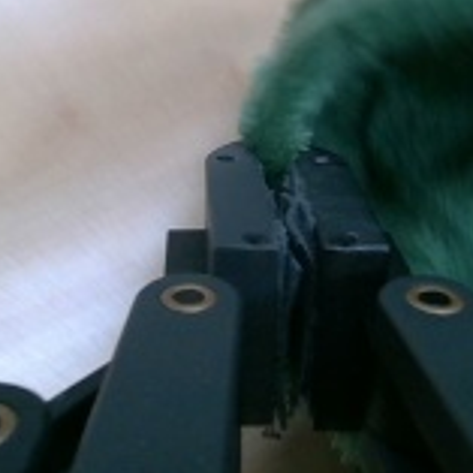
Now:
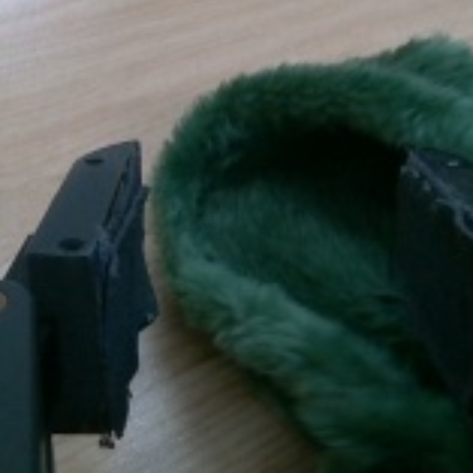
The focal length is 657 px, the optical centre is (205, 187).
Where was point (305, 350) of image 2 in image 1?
moved
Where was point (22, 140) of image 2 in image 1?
[23, 60]
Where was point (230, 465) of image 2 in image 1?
hidden
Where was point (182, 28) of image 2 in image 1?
out of view
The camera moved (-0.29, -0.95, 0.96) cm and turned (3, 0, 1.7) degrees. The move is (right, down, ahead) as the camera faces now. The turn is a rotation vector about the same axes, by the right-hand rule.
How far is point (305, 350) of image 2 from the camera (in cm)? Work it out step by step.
Match in image 1: it moved, so can't triangulate
Depth ≈ 9.1 cm
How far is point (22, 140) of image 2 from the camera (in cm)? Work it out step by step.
Match in image 1: (23, 60)
Lens distortion: small
Without the rotation = (23, 60) rotated by (-3, 0, -1.7) degrees = (21, 101)
Parallax in y = 101 − 140 = -39 px
Pixels from centre = 101 − 187 = -86 px
Depth = (focal length × move down − pixels from centre × move ahead) ÷ parallax = (657 × (-0.95) − (-86) × 0.96) ÷ (-39) = (-624.15 − (-82.56)) ÷ (-39) = -541.59 ÷ (-39) = 13.9 cm
